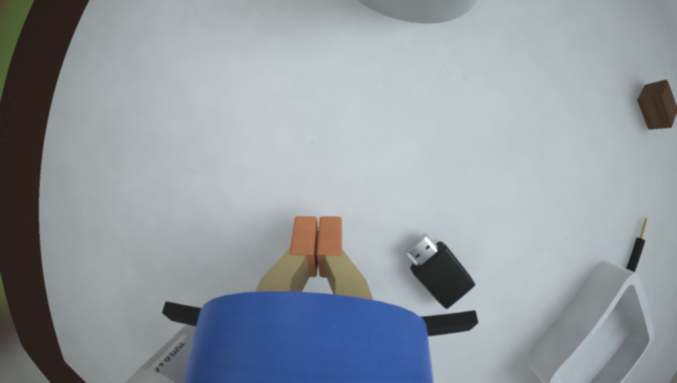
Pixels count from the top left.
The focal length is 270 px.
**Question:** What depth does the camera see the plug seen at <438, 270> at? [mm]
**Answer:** Depth: 122 mm.

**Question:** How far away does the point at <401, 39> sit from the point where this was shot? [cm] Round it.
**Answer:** Its depth is about 12 cm.

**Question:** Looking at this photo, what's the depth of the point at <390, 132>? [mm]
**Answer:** Maybe 130 mm.

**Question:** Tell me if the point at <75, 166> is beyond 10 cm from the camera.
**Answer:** Yes.

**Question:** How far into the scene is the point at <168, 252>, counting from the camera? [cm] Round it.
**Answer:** The point at <168, 252> sits about 14 cm away.

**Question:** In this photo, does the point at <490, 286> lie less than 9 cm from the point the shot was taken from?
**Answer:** No.

